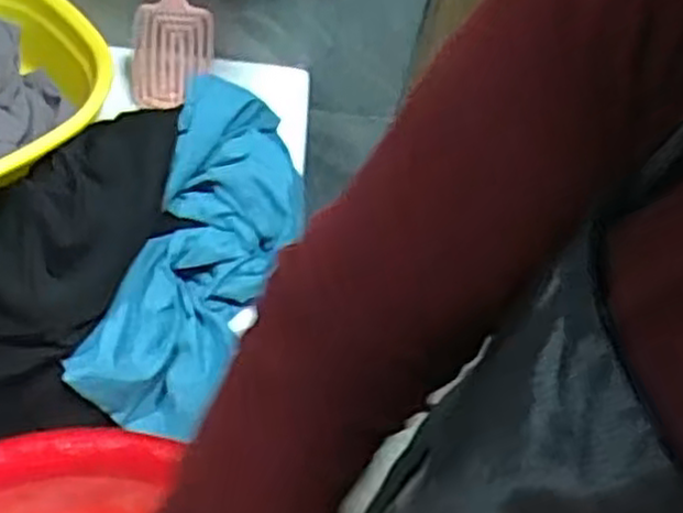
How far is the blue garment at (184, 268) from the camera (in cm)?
67.3
